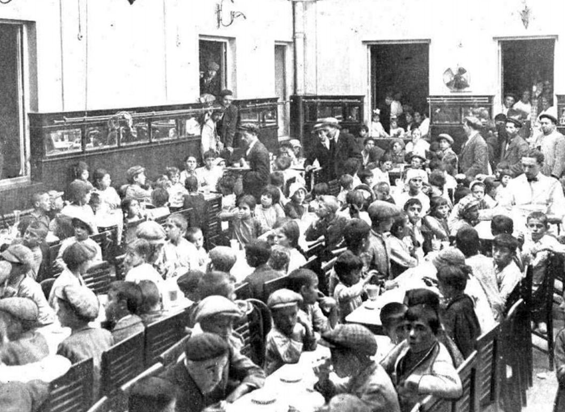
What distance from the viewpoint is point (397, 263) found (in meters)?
7.13

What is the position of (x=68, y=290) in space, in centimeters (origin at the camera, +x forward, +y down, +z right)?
(463, 47, -119)

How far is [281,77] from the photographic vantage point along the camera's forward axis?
17161mm

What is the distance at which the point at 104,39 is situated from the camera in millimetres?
11592

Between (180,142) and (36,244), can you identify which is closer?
(36,244)

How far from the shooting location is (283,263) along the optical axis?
20.2 feet

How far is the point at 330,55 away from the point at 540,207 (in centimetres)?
981

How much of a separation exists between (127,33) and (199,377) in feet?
29.0

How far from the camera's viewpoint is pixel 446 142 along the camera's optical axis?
39.5ft

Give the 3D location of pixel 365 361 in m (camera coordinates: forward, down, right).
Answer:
(3.77, 0.71, 0.38)

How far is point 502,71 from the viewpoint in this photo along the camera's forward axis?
16.2m

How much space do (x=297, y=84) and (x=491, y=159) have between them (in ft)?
18.5

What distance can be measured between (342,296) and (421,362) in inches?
79.8

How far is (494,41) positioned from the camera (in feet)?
51.8

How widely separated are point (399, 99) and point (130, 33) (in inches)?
293

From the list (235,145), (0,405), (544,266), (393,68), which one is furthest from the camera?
(393,68)

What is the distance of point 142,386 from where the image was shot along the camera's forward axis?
375cm

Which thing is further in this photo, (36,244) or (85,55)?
(85,55)

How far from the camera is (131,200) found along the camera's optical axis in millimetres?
7882

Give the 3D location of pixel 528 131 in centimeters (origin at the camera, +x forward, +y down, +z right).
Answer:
(1538, -138, 457)

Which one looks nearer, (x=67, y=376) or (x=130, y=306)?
(x=67, y=376)

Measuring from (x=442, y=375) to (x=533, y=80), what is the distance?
14974 millimetres

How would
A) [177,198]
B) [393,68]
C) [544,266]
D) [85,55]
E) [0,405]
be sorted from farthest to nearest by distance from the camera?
[393,68] → [85,55] → [177,198] → [544,266] → [0,405]
